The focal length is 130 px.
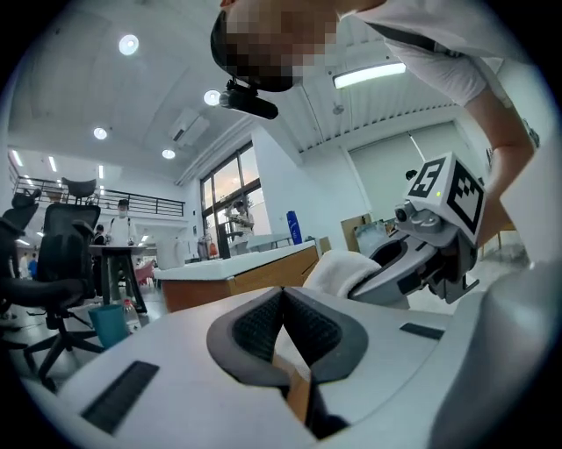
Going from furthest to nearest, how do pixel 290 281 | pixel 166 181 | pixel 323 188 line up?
pixel 166 181 > pixel 323 188 > pixel 290 281

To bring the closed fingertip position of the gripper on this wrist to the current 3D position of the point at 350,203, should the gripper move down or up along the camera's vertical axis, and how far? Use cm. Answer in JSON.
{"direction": "up", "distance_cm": 52.8}

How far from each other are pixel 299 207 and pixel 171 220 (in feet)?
18.901

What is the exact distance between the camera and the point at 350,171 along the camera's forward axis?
290.3 centimetres

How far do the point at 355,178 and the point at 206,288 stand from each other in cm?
347.1

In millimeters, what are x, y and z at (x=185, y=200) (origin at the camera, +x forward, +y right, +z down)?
(5932, -4869, -1179)

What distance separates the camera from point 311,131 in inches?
103.55

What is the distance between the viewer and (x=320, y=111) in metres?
2.119

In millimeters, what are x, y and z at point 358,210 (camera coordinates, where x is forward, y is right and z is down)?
(2793, 1786, -285)

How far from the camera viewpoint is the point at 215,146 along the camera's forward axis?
4.662 meters

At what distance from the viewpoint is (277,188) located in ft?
11.943

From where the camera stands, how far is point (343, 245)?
289.1 cm

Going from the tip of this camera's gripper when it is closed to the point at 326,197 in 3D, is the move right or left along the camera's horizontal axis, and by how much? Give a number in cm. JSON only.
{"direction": "right", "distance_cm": 109.8}

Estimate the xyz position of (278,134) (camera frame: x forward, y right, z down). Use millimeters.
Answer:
(2281, -38, -1711)

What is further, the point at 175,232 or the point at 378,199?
the point at 175,232

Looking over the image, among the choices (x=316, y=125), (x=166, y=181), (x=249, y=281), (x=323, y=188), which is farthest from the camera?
(x=166, y=181)

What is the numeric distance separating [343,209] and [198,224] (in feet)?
18.544

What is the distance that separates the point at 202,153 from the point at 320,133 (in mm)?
4832

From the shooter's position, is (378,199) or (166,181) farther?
(166,181)

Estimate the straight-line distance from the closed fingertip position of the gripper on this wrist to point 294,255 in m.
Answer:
0.326

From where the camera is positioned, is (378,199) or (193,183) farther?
(193,183)

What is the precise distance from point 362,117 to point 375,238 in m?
2.761

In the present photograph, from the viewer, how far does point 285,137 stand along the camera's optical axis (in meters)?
2.396

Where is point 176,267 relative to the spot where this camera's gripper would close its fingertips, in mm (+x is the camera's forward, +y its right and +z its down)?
(254, -355, 92)

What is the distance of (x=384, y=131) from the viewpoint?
248.1cm

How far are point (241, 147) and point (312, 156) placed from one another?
3.261m

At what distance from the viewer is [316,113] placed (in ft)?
7.063
